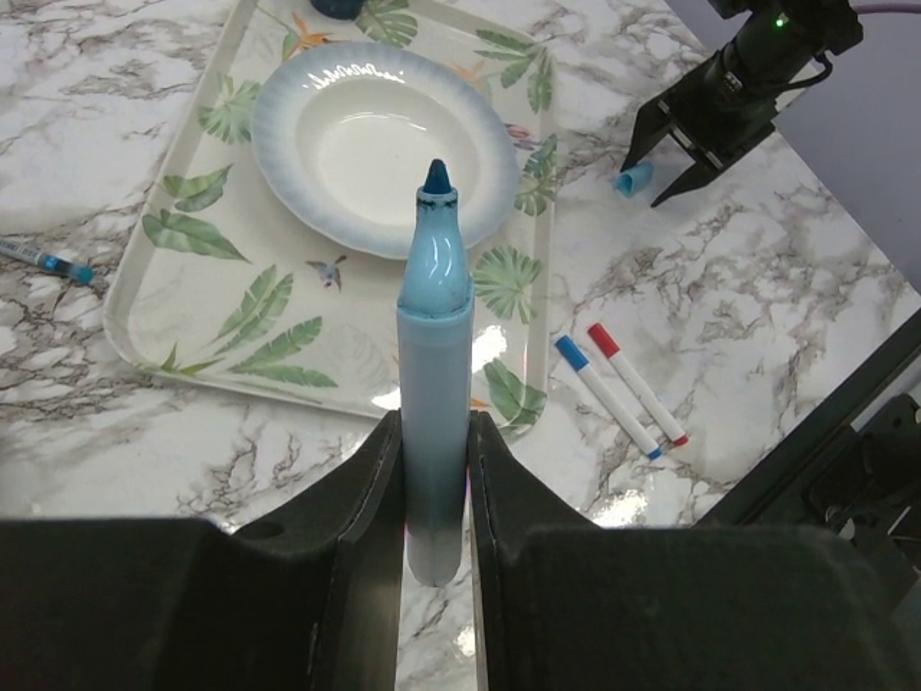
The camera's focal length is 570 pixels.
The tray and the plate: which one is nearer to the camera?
the tray
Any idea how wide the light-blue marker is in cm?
1.5 centimetres
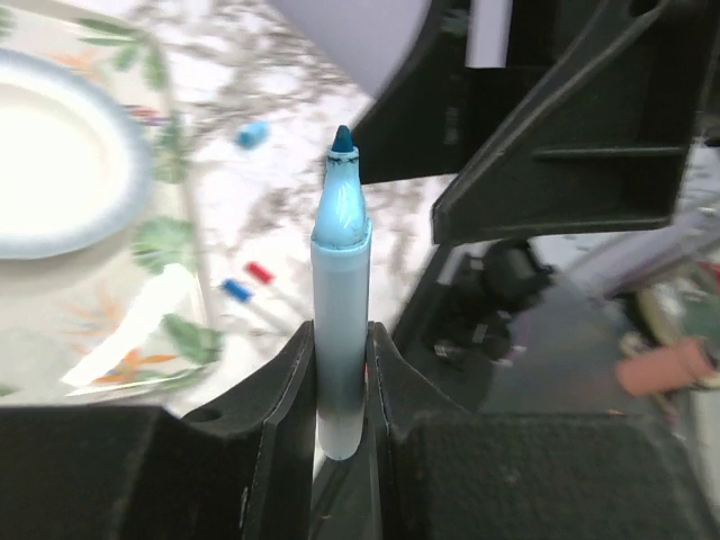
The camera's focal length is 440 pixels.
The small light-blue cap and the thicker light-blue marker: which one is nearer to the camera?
the thicker light-blue marker
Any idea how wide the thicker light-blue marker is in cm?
1.4 centimetres
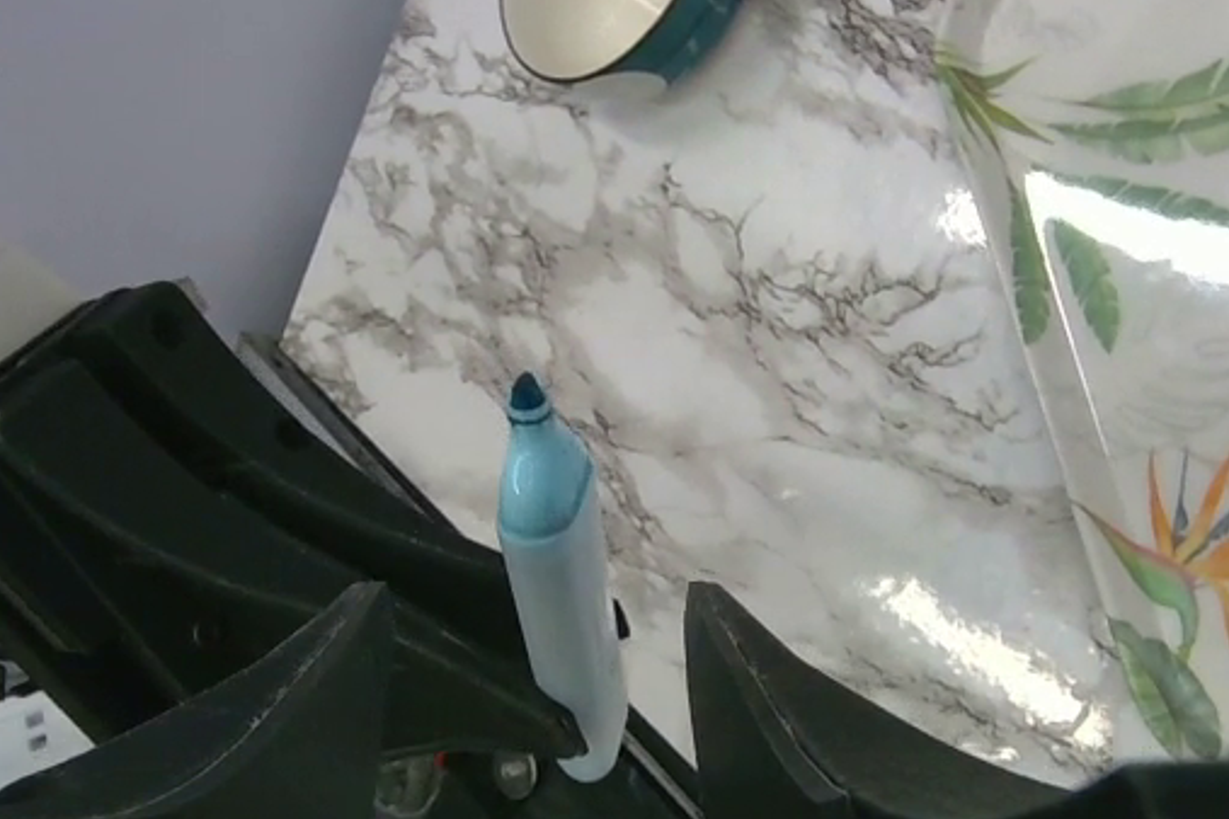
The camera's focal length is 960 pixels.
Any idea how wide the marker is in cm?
1.7 centimetres
